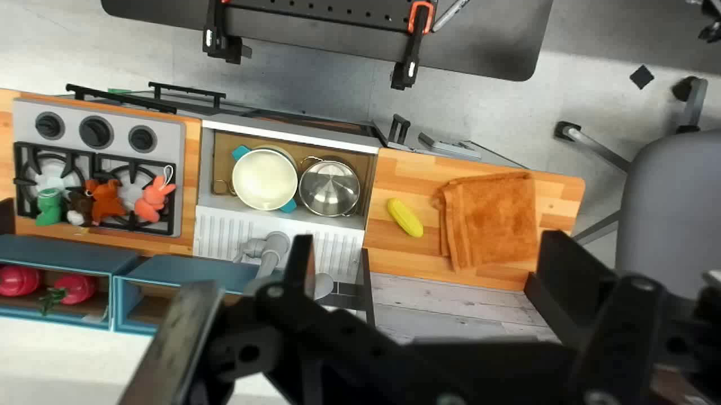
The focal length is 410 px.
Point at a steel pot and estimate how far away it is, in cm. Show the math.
Position in the image: (329, 188)
Endpoints: (298, 187), (360, 189)
Size in pixels = √((360 − 298)² + (189 − 187)²) = 62 px
Actual size ≈ 12.4 cm
Depth = focal length × actual size ÷ size in pixels = 410 × 12.4 ÷ 62 = 82.0 cm
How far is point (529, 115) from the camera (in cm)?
132.2
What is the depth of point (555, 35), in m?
1.26
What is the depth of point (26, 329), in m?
0.84
